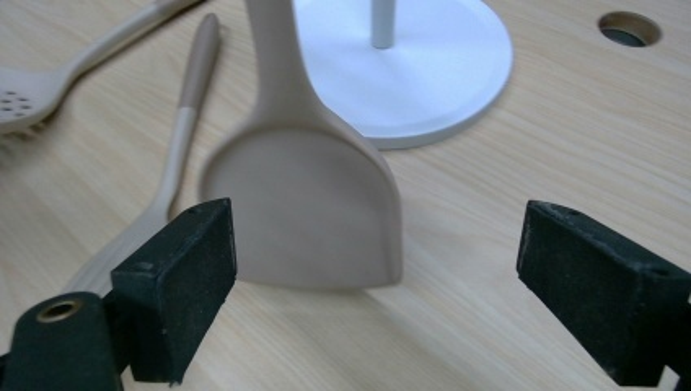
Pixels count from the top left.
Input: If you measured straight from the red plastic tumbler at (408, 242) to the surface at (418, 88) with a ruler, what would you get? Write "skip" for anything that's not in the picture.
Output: skip
Input: Estimate depth: the solid turner. Write "skip" for anything that's not in the picture.
Output: 16.4cm
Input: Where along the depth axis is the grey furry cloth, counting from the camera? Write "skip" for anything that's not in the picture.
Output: skip
